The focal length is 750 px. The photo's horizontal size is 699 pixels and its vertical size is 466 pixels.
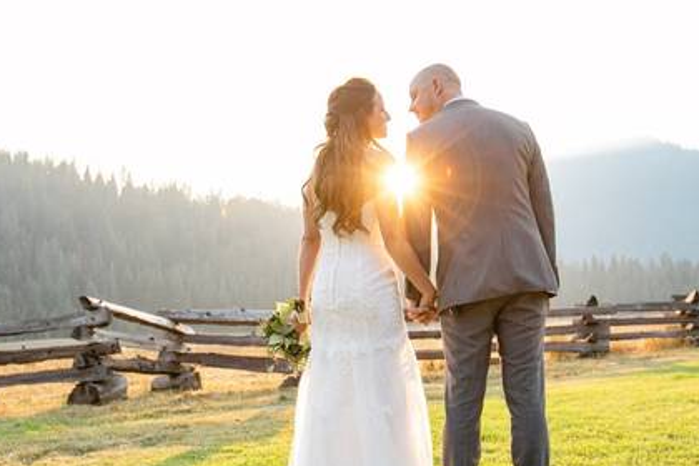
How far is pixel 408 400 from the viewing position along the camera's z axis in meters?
4.69

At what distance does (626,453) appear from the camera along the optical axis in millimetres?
6208

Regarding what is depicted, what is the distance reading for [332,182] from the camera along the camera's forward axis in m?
4.74

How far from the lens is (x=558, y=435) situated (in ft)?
24.1

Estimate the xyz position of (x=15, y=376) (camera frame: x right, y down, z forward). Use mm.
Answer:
(-6302, 2703, 14750)

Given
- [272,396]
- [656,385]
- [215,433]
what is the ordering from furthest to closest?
[272,396]
[656,385]
[215,433]

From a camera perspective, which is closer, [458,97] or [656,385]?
[458,97]

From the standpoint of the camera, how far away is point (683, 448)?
246 inches

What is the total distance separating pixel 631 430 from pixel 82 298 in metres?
10.0

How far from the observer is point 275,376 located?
61.6 ft

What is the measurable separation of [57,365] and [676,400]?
44499mm

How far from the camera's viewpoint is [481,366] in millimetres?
4785

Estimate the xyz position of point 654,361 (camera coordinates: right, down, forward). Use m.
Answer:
(7.04, 2.93, 17.10)

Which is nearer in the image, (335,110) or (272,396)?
(335,110)

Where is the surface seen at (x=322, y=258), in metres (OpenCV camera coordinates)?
(-0.17, 0.16, 5.01)

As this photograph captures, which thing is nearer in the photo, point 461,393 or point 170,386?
point 461,393

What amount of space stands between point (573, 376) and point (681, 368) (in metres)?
2.18

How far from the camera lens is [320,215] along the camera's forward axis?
4900 mm

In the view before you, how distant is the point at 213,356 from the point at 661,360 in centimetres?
1021

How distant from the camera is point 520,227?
462 cm

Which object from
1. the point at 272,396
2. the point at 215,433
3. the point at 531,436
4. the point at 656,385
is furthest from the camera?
the point at 272,396

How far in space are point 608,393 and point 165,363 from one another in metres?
8.43

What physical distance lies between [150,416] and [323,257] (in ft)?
25.5
